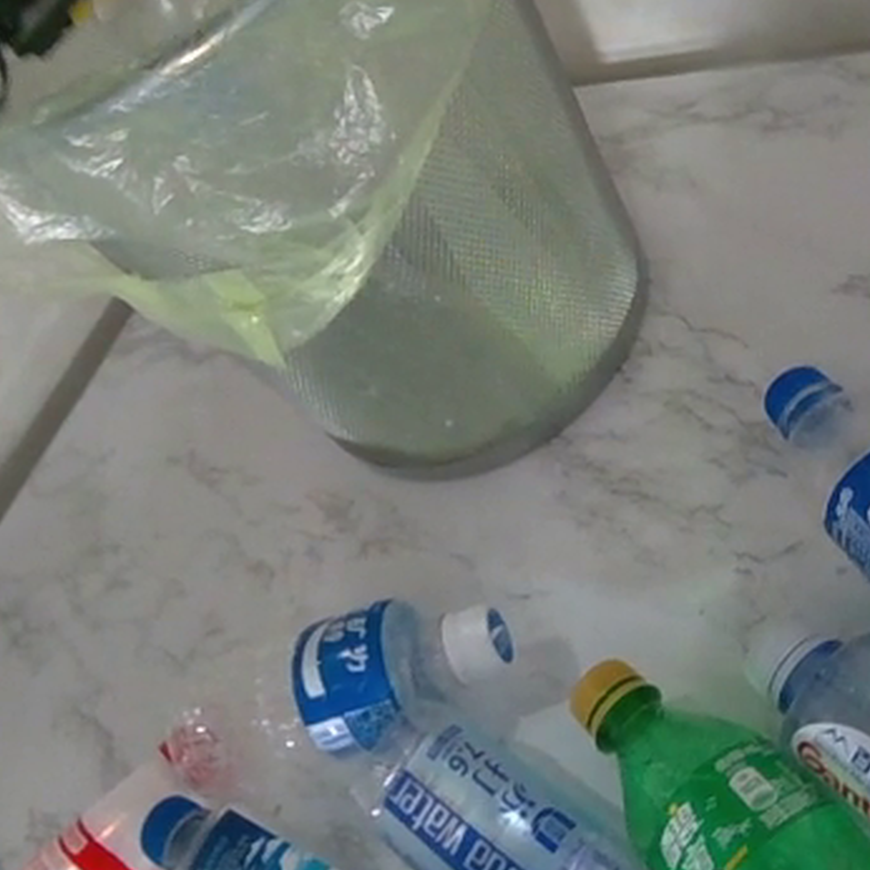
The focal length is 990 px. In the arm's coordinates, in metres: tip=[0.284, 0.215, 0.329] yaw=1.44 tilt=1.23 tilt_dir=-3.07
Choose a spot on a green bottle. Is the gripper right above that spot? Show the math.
Green bottle: pixel (768, 861)
Where the gripper would land: below the image
Error right in the image ≈ -0.024 m
Error up in the image ≈ 0.057 m
Image right, in the arm's axes = (cos(yaw), sin(yaw)) = (cos(1.44), sin(1.44)) = (0.130, 0.991)
Image up, in the arm's axes = (-sin(yaw), cos(yaw)) = (-0.991, 0.130)
Move = error right * image right + error up * image up = -0.024 * (0.130, 0.991) + 0.057 * (-0.991, 0.130) = (-0.060, -0.016) m
New position = tip + move = (0.284, 0.215) + (-0.060, -0.016) = (0.224, 0.199) m
Length of the move = sqrt((-0.060)^2 + (-0.016)^2) = 0.062 m
Lined up (within 0.02 m)? 0.062 >= 0.02, so no
